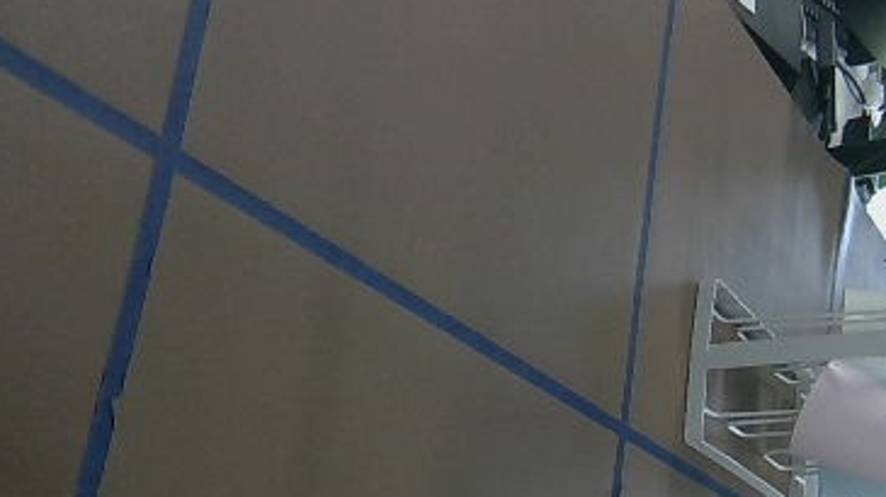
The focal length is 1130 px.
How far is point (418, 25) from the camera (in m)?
0.580
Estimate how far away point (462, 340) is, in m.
0.603
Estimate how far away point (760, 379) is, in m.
0.955
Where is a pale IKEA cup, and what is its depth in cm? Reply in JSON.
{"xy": [865, 430], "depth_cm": 77.7}
